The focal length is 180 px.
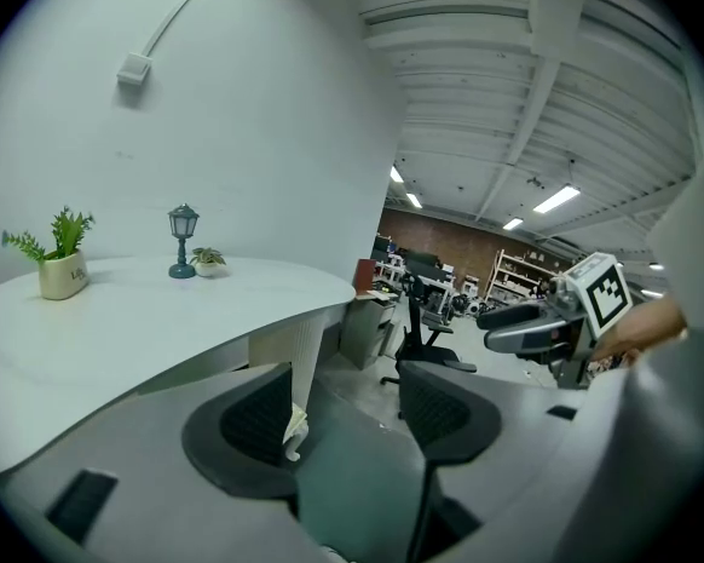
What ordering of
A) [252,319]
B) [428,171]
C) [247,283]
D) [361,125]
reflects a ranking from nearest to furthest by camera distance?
[252,319] < [247,283] < [361,125] < [428,171]

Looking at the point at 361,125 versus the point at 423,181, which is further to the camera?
the point at 423,181

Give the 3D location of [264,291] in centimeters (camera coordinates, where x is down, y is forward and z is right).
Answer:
(2.8, 47.1, -24.0)

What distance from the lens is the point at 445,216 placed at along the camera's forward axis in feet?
15.17

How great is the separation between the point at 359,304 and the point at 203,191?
1514mm

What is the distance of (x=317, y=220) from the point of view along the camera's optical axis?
1.11 m

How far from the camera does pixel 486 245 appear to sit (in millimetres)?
4436

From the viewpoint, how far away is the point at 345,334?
6.370 ft

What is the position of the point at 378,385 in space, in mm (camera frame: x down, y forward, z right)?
(996, 1616, 249)

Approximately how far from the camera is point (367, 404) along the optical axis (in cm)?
137.1

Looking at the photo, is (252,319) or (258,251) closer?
(252,319)

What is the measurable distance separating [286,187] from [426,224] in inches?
188.77

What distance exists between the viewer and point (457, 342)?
2867mm

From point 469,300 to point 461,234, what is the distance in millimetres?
1858

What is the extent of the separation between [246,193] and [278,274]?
1.315 feet

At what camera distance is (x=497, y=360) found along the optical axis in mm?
2465

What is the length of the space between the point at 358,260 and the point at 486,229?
15.326 feet

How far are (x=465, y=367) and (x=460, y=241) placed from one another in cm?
456.6

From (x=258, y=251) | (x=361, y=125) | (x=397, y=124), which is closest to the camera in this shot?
(x=258, y=251)

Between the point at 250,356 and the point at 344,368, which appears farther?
the point at 344,368

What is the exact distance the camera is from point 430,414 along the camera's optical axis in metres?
0.06

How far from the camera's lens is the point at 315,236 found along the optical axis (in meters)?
1.15

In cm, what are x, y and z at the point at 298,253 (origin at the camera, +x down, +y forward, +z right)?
(-16.8, 107.5, -32.7)
